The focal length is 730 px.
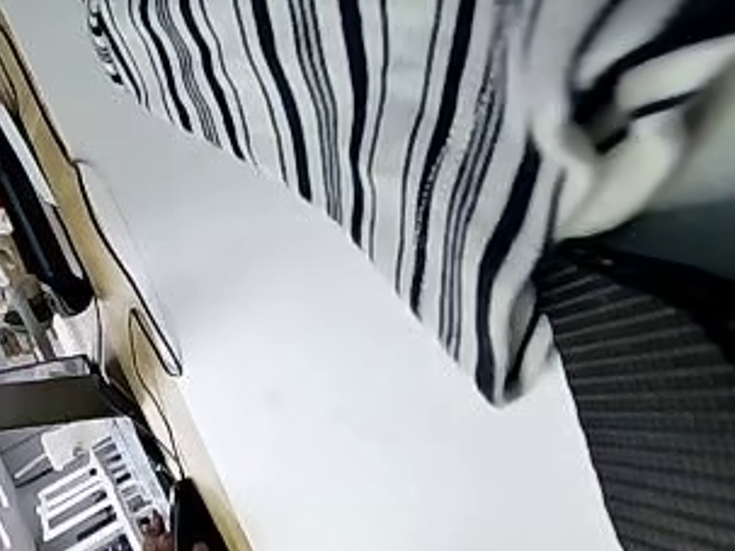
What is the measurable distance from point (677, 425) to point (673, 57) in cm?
3.7

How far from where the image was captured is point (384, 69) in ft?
0.37

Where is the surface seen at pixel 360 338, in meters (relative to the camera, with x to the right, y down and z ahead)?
(-0.002, 0.015, 0.180)

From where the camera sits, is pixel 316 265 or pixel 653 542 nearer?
pixel 653 542

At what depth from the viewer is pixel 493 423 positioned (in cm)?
14.5

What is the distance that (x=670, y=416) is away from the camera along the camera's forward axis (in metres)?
0.07

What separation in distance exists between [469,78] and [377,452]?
0.13 metres

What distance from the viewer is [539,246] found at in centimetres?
10.6

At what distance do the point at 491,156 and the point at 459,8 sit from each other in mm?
20

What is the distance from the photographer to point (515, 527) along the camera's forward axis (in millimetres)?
160

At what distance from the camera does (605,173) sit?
0.09 metres

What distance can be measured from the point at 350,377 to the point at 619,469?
11.8 centimetres

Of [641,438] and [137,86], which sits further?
[137,86]

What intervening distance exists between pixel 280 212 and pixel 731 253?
0.12 m

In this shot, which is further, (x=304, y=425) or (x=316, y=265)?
(x=304, y=425)

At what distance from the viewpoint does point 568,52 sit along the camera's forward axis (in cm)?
8.5

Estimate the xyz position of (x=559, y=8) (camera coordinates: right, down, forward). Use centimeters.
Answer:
(2.1, -3.0, 8.3)

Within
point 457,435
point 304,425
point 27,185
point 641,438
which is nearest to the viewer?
point 641,438

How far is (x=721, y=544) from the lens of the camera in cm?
6.9

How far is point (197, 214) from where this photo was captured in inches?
9.88

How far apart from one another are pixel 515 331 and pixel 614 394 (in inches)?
1.46

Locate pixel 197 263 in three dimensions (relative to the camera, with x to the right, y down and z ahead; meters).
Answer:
(-0.066, -0.005, 0.281)

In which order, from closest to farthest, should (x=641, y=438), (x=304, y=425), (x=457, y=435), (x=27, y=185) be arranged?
(x=641, y=438) < (x=457, y=435) < (x=304, y=425) < (x=27, y=185)
